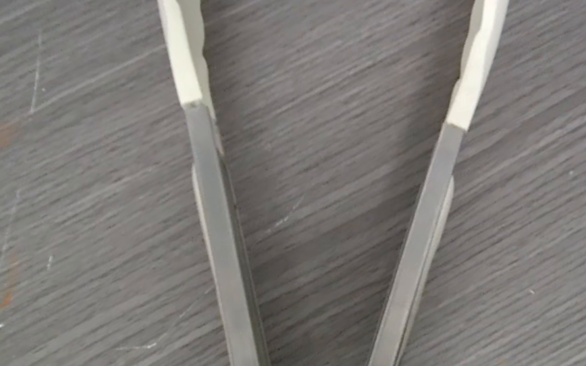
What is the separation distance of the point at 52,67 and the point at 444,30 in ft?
0.451

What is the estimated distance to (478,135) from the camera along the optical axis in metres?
0.156

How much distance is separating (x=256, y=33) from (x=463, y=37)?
0.242ft

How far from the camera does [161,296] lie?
15.4 cm

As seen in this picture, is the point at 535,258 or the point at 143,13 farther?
the point at 143,13

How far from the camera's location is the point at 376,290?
0.484ft

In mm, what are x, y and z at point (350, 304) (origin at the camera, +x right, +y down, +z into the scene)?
(19, 39, 147)

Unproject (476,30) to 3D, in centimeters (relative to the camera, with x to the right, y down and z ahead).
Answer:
(5.5, -4.2, 13.7)

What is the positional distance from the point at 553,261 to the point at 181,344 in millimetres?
128

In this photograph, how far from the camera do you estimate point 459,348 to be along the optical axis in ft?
0.459

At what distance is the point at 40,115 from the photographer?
6.82 inches

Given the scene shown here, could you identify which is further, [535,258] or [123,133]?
[123,133]

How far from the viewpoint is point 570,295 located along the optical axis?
140 mm

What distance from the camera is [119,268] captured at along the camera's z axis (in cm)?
15.8

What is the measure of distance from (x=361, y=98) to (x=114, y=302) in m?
0.105

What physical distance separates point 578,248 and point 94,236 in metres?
0.165

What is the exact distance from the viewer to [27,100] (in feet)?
0.574

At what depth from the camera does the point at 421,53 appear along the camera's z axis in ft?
0.544

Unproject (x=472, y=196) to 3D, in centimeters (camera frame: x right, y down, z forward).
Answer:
(6.3, 0.5, 15.1)

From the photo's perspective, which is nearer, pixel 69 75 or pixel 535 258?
pixel 535 258

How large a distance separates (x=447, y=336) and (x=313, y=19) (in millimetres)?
115
